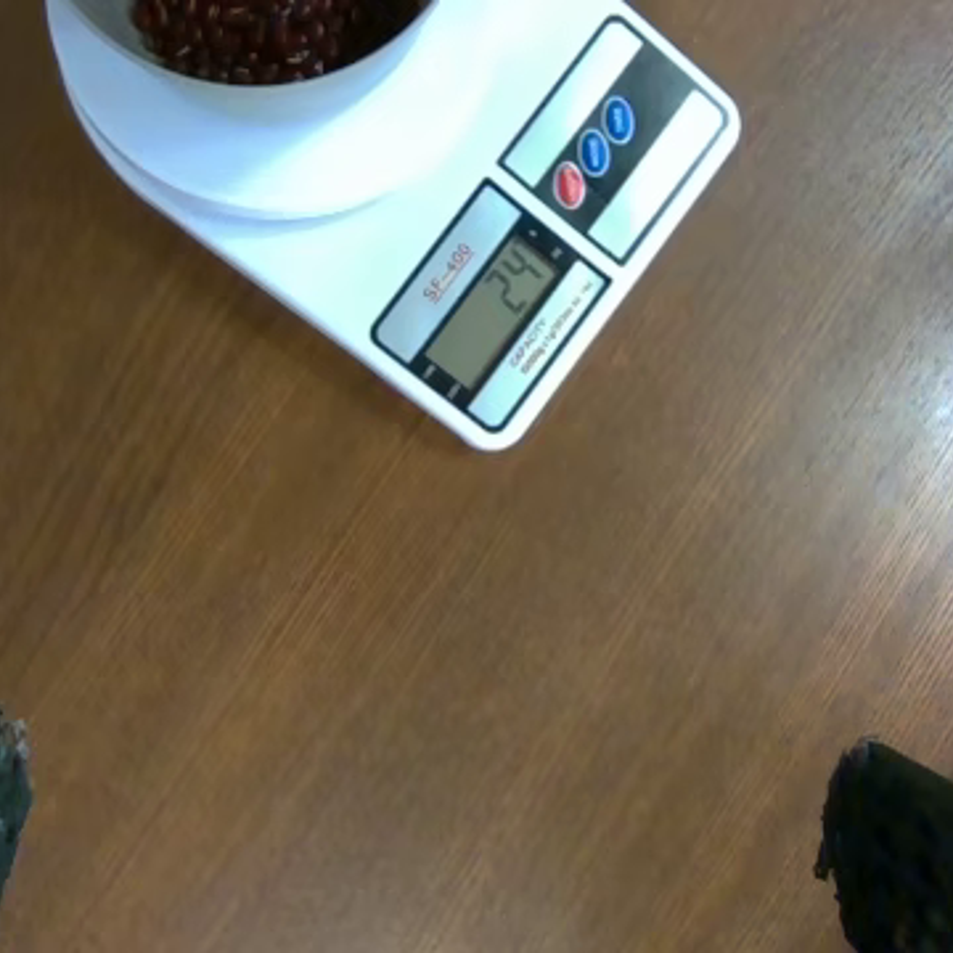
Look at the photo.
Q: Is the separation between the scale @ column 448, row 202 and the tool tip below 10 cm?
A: No
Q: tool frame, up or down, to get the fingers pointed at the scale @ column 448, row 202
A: Up
